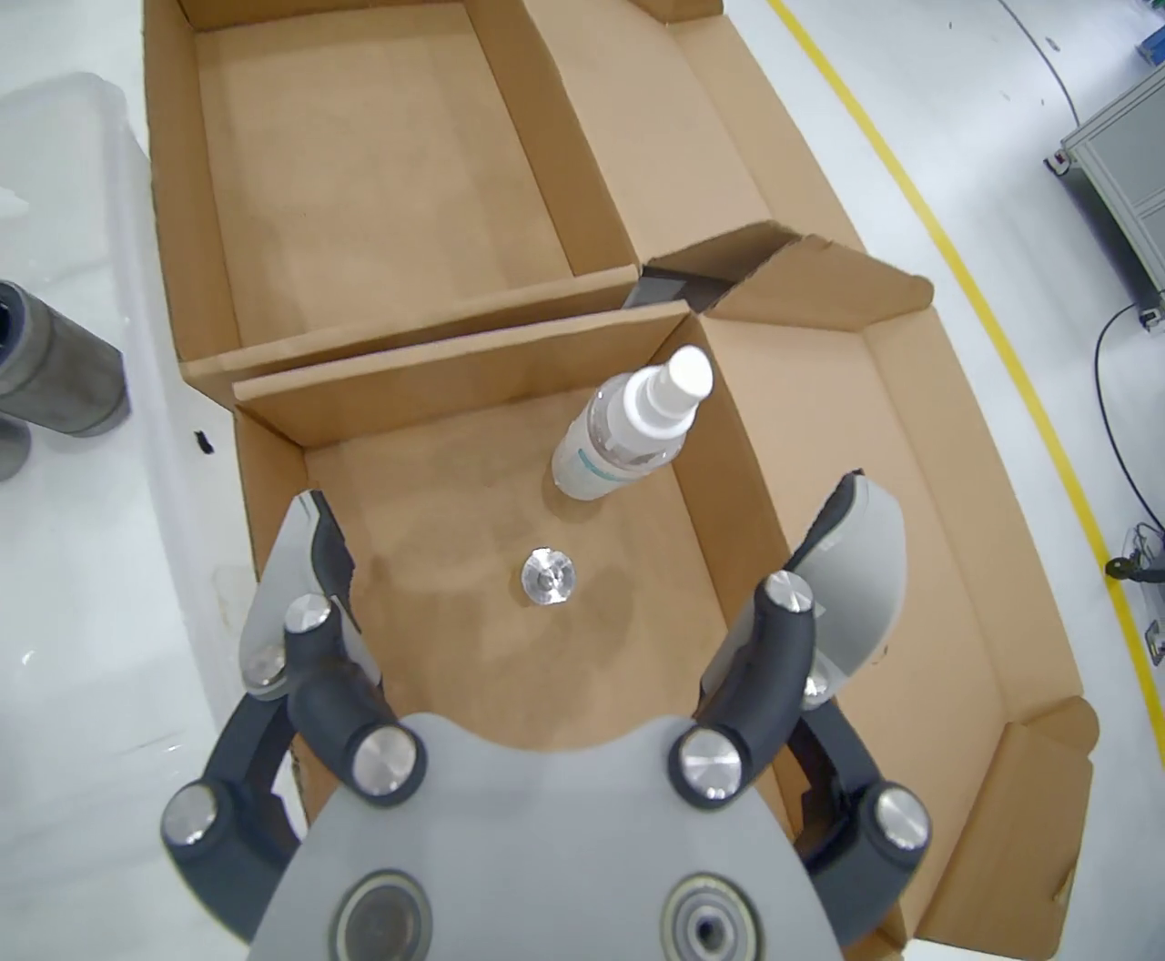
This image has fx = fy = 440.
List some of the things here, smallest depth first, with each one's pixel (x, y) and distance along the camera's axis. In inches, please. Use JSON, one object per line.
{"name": "silver metal part", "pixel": [567, 855], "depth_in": 2.0}
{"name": "silver metal part", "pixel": [710, 763], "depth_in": 2.2}
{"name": "silver metal part", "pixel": [387, 756], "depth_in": 2.2}
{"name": "silver metal part", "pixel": [187, 816], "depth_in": 2.5}
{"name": "silver metal part", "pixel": [902, 817], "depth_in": 2.5}
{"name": "silver metal part", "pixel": [265, 666], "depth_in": 3.2}
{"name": "silver metal part", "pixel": [788, 591], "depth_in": 3.3}
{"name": "white spray bottle", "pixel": [634, 424], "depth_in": 5.8}
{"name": "silver metal part", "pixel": [548, 577], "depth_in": 9.2}
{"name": "open cardboard box", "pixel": [492, 601], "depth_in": 9.3}
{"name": "open cardboard box", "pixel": [333, 179], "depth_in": 10.7}

